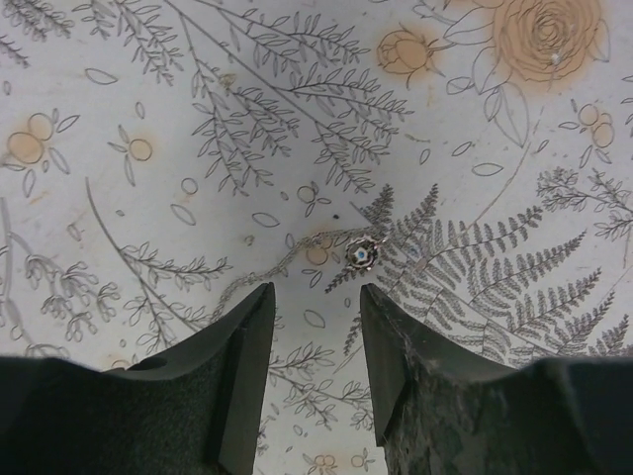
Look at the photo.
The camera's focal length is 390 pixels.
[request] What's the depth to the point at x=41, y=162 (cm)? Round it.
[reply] 14
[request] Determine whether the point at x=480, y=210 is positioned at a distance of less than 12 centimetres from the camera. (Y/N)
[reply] N
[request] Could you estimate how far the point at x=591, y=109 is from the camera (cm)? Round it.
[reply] 15
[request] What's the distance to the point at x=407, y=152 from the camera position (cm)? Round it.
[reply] 15
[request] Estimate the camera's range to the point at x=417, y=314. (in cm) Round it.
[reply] 16
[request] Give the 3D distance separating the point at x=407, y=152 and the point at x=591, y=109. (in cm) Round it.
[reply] 8
